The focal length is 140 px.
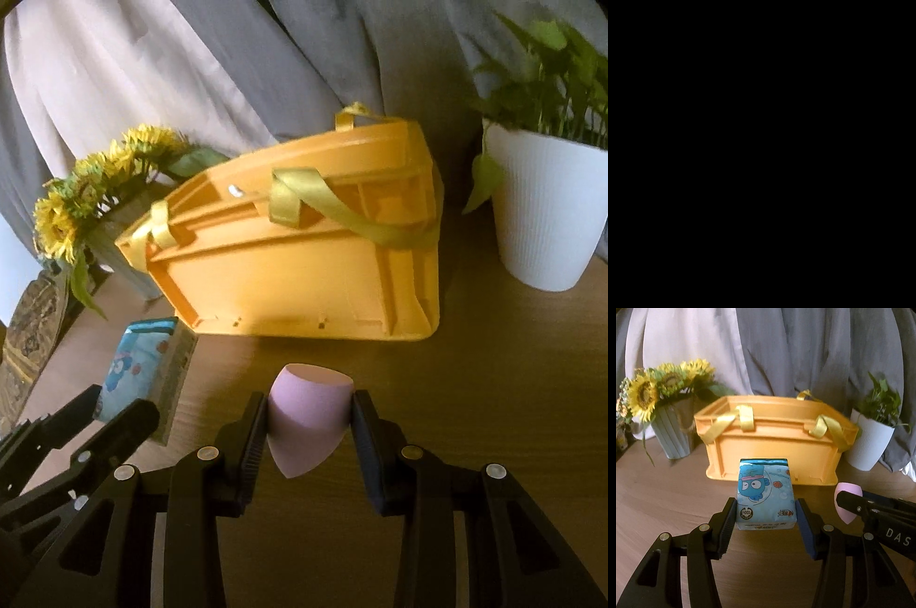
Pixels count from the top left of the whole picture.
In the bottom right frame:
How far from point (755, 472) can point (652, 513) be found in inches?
9.60

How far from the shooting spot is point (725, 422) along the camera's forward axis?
201 millimetres

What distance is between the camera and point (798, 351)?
12.20 inches

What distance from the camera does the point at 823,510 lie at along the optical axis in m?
0.236

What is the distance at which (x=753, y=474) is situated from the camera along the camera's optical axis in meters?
0.128

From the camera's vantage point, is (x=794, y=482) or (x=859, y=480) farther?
(x=859, y=480)

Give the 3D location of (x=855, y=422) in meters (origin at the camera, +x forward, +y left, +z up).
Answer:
(0.302, -0.226, 0.092)

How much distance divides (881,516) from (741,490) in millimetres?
120

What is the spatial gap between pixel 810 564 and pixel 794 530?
0.212ft

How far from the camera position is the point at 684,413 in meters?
0.288

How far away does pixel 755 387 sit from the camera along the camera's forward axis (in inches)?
17.70

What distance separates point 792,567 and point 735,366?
49.3cm

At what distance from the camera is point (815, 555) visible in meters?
0.058

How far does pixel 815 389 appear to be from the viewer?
37.2cm

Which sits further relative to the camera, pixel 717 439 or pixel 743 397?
pixel 743 397

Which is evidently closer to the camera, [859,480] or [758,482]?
[758,482]

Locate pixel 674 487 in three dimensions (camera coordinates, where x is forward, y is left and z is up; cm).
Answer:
(26.2, 20.1, -6.3)
